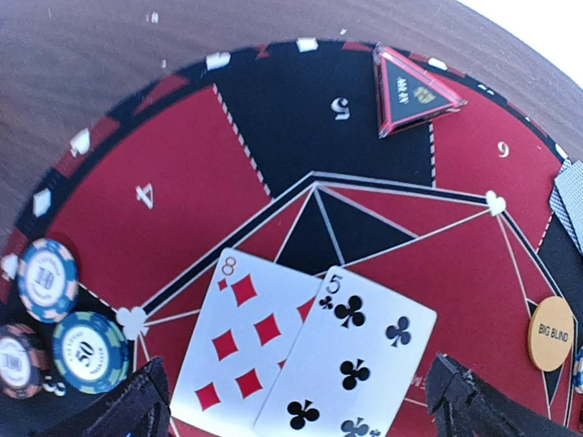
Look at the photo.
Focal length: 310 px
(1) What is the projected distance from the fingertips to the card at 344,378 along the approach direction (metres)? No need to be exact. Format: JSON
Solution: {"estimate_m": 0.02}
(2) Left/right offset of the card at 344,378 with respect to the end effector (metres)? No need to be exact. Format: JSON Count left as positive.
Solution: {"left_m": -0.02}
